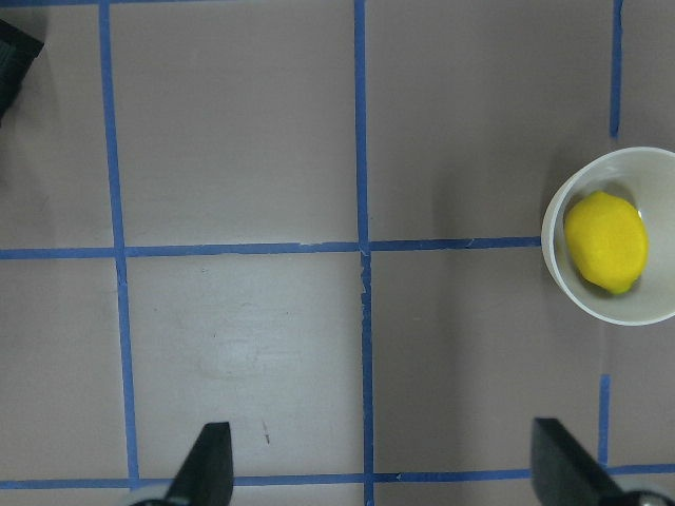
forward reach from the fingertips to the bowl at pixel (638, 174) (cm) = 29.7
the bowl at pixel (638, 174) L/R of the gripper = right
